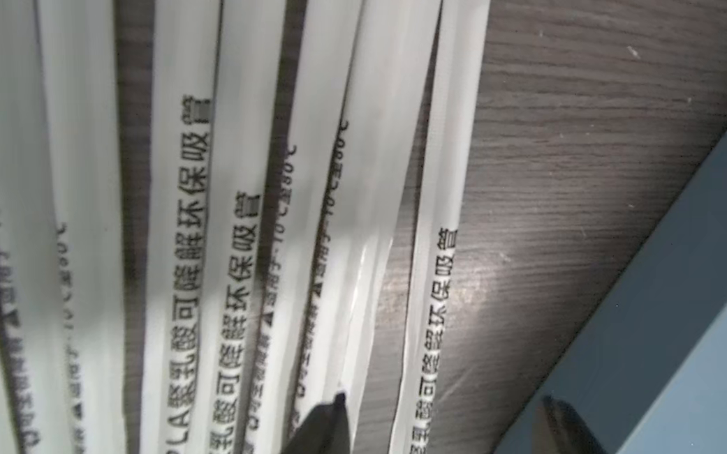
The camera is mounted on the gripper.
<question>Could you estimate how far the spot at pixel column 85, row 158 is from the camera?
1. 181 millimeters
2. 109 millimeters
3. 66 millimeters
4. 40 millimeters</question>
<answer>2. 109 millimeters</answer>
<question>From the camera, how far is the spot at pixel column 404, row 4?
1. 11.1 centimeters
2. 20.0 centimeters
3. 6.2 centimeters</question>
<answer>1. 11.1 centimeters</answer>
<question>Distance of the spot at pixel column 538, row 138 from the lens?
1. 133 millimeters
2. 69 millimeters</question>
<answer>1. 133 millimeters</answer>
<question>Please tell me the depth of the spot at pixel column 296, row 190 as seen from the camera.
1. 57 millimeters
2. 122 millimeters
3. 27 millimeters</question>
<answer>2. 122 millimeters</answer>
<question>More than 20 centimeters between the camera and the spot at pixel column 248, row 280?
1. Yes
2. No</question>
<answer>2. No</answer>
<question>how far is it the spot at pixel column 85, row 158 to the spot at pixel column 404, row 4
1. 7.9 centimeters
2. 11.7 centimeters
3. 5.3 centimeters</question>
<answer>1. 7.9 centimeters</answer>
